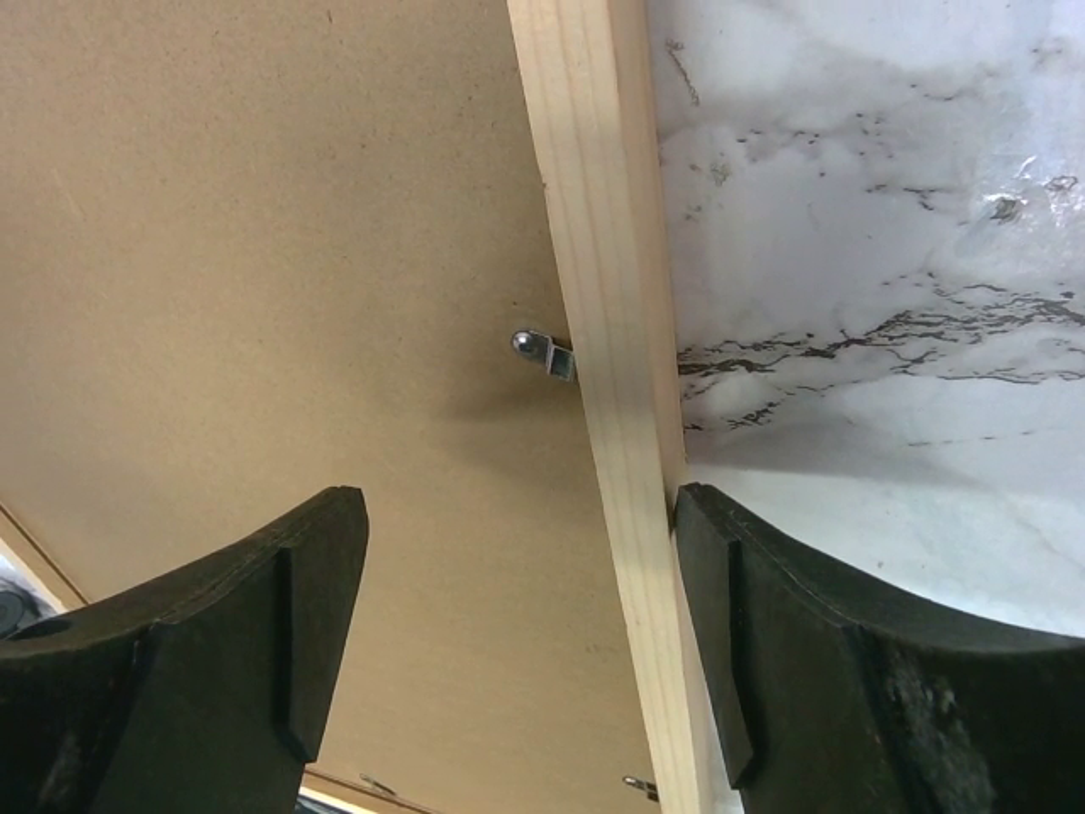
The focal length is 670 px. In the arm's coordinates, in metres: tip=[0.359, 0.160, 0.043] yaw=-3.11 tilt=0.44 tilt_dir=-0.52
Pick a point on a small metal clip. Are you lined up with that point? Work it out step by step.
Small metal clip: pixel (533, 346)
Where the gripper would land: (551, 446)
Gap right in the picture ≈ -0.003 m
Gap up in the picture ≈ 0.028 m
Picture right, in the arm's axes = (cos(yaw), sin(yaw)) = (cos(-3.11), sin(-3.11)) = (-1.000, -0.032)
Picture up, in the arm's axes = (-sin(yaw), cos(yaw)) = (0.032, -1.000)
Move = gap right × picture right + gap up × picture up = -0.003 × (-1.000, -0.032) + 0.028 × (0.032, -1.000) = (0.004, -0.028) m
New position = tip + move = (0.359, 0.160) + (0.004, -0.028) = (0.363, 0.132) m
Length of the move = √(0.004² + (-0.028)²) = 0.028 m
Lined up (within 0.02 m)? 0.028 ≥ 0.02, so no
